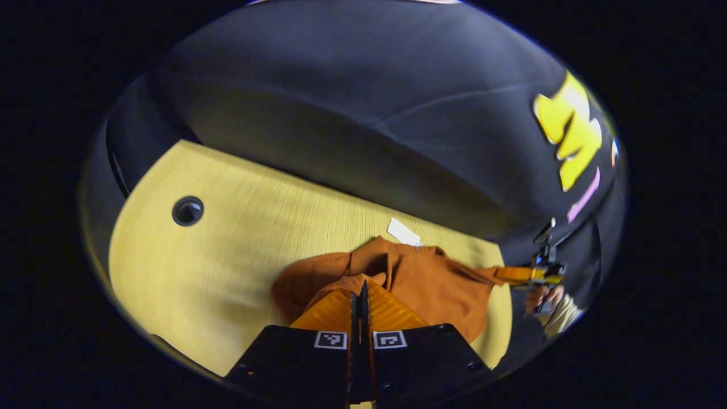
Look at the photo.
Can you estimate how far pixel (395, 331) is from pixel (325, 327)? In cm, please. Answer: It comes to 3.5 cm.
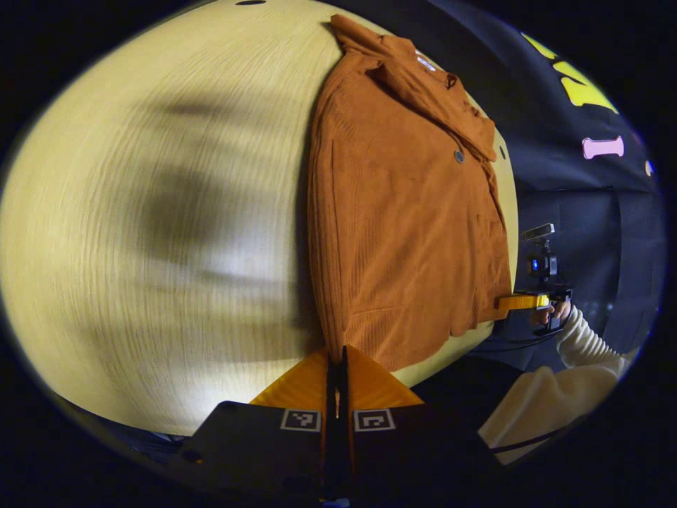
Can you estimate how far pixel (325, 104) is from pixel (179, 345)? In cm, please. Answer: It comes to 21.3 cm.
